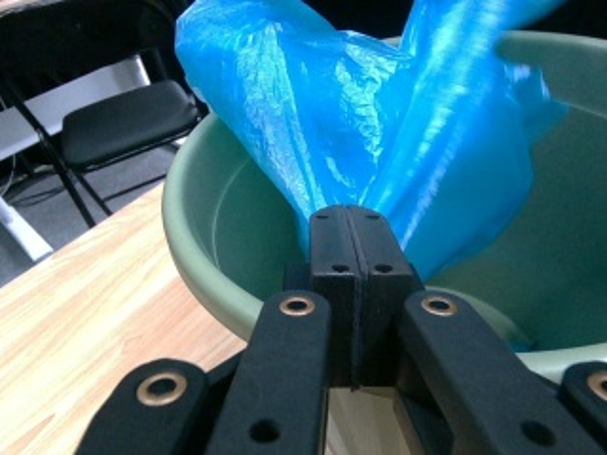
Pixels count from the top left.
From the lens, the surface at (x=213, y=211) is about 18.8 centimetres away.
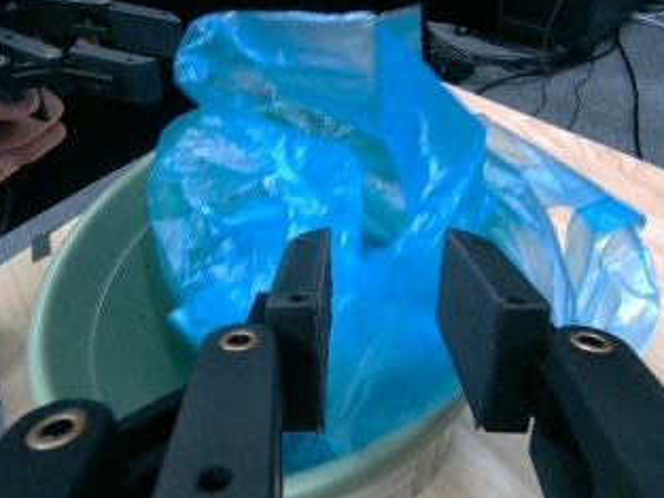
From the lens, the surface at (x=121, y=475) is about 6.0 centimetres away.
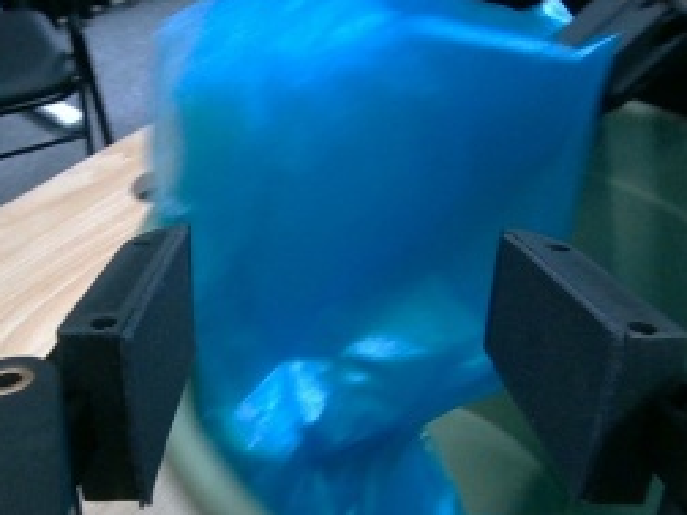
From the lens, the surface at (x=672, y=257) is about 24.4 centimetres away.
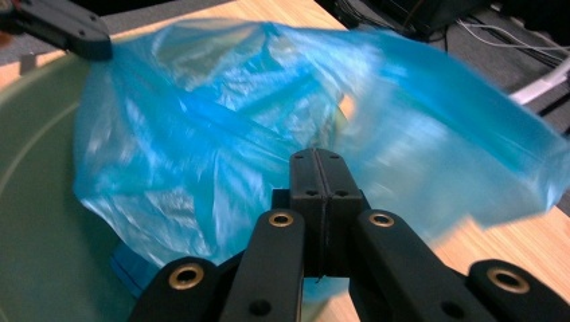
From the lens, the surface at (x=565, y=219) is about 38.0 centimetres away.
